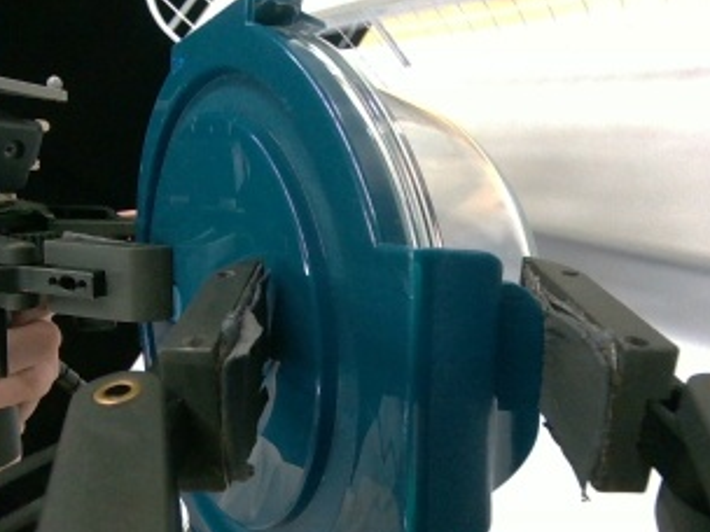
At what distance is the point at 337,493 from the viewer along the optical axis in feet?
0.282

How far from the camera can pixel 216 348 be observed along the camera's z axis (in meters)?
0.066

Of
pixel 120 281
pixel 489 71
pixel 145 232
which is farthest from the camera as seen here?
pixel 489 71

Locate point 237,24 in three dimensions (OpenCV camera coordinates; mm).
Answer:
(-25, -50, 105)

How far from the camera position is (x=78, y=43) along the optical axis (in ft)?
3.333

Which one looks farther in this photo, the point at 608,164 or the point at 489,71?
the point at 489,71

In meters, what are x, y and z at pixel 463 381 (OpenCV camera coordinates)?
(0.015, 0.017, 0.073)

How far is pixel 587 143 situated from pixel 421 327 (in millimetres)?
326

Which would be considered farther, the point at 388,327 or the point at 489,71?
the point at 489,71

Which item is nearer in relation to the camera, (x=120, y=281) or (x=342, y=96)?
(x=342, y=96)

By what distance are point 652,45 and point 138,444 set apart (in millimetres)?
411

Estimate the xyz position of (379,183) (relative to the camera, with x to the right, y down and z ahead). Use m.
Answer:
(0.004, -0.013, 0.078)

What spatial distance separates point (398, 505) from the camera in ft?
0.239

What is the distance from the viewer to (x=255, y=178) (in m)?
0.103

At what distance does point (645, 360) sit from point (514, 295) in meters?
0.021

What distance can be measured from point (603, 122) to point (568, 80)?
5.7cm

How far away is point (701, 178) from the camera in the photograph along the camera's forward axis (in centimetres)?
28.6

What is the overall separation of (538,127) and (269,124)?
328mm

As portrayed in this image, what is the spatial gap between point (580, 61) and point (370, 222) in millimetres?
380

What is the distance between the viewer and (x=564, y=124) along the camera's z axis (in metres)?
0.364

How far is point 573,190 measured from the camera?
334 millimetres

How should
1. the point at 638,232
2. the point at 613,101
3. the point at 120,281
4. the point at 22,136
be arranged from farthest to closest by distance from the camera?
the point at 613,101 > the point at 638,232 > the point at 22,136 > the point at 120,281

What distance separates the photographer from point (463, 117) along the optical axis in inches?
17.16
